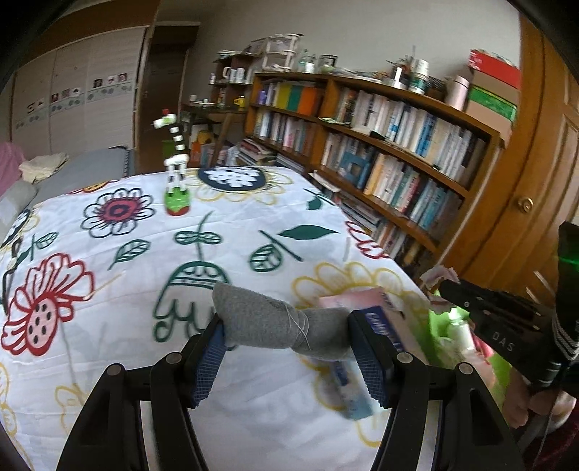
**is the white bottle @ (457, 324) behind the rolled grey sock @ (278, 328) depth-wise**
yes

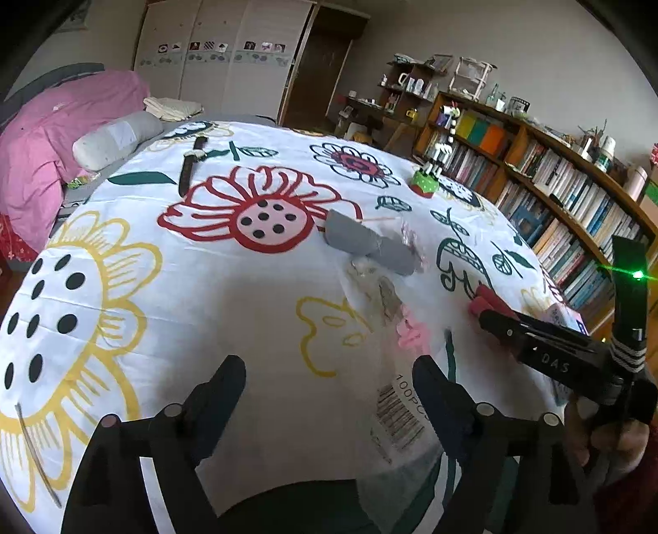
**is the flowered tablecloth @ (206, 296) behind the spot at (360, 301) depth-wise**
no

